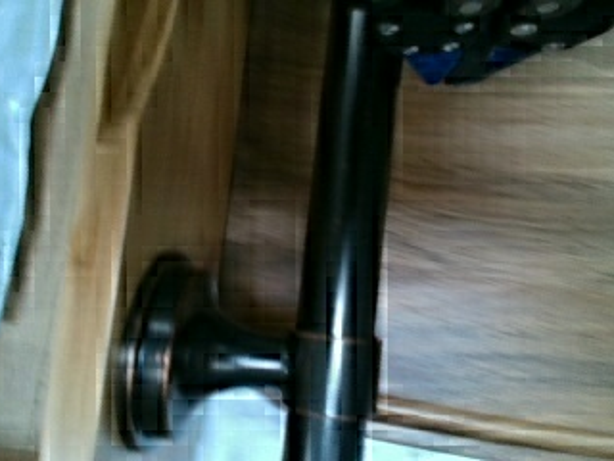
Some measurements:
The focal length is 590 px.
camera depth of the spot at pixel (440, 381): 219 millimeters
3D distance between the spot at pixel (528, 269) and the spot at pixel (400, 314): 51 millimeters
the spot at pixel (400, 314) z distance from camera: 223 millimeters
